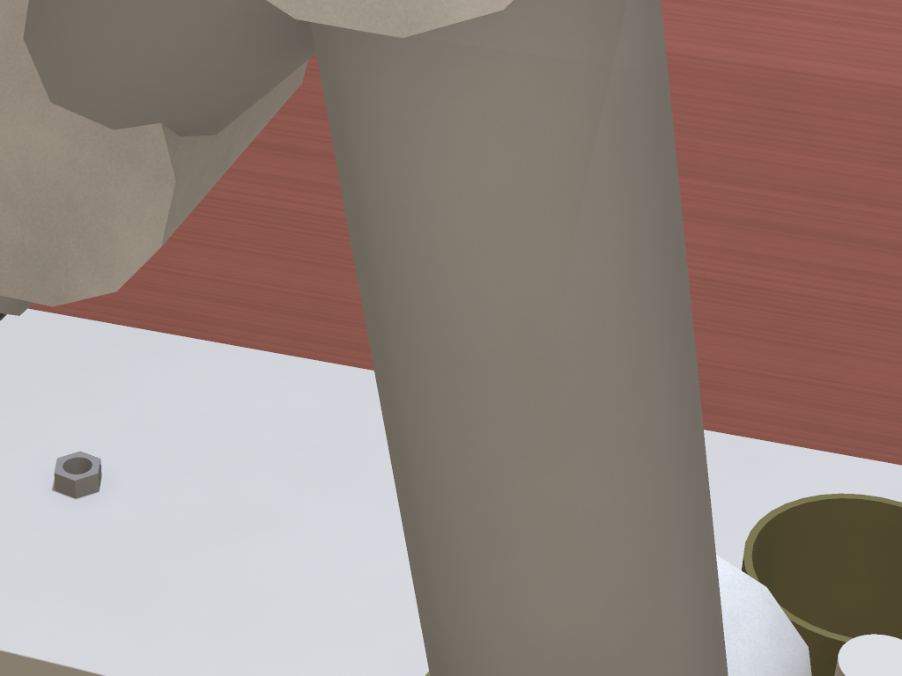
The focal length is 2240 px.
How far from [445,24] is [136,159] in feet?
0.632

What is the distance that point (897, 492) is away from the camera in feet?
3.316

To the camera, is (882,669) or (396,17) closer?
(396,17)

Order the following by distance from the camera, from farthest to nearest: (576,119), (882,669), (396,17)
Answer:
(882,669), (576,119), (396,17)

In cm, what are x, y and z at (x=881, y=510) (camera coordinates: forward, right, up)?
(84.3, 16.2, -6.5)

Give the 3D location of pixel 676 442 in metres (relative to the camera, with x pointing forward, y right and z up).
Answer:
(0.538, 0.054, -0.025)

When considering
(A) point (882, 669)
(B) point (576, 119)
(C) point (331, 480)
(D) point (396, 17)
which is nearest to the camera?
(D) point (396, 17)

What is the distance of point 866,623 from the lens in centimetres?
87.2

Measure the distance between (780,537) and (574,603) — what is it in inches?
12.35

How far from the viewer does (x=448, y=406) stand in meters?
0.521

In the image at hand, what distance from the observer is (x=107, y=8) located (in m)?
0.568

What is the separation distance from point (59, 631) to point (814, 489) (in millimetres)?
342

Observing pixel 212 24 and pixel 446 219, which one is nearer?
pixel 446 219

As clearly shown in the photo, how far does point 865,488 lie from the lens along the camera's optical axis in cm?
101.3

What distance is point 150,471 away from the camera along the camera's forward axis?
3.297 ft

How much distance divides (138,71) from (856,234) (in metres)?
0.618

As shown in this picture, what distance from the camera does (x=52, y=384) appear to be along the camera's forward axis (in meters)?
1.061

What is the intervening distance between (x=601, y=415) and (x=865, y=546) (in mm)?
361

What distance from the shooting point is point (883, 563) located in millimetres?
855

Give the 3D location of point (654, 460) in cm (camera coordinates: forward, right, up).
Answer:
(53.4, 4.9, -2.9)

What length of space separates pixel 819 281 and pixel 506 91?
0.698 meters

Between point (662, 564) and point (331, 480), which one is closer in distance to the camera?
point (662, 564)

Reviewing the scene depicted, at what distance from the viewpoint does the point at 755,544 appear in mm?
822
